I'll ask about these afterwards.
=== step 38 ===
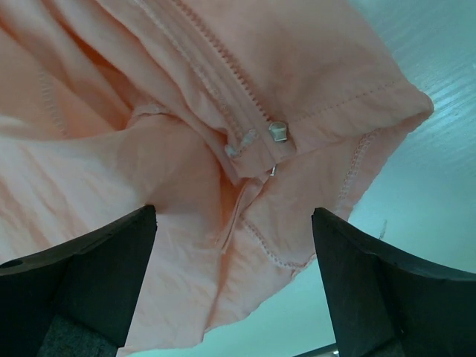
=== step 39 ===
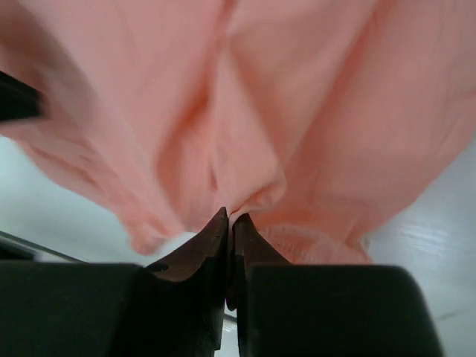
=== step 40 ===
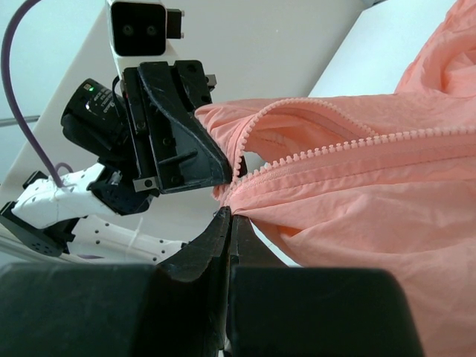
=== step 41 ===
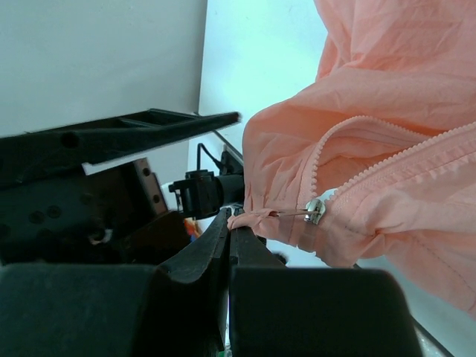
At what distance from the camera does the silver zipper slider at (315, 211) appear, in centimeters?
15.8
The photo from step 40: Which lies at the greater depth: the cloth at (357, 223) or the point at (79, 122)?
point at (79, 122)
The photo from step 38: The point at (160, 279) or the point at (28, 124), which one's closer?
point at (28, 124)
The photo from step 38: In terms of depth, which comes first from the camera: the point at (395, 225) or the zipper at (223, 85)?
zipper at (223, 85)
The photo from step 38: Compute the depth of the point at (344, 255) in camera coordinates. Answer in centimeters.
10.3
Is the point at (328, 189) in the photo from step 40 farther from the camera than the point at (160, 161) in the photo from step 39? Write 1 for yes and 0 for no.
0
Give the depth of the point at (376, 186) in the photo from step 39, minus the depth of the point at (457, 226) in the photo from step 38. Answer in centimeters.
3.5
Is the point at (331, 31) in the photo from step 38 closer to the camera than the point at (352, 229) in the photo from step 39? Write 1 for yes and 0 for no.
1
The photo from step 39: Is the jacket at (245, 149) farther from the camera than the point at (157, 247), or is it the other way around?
point at (157, 247)
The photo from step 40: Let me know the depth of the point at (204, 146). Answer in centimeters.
18.4
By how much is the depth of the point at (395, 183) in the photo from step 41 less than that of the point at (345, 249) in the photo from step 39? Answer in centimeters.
6.9
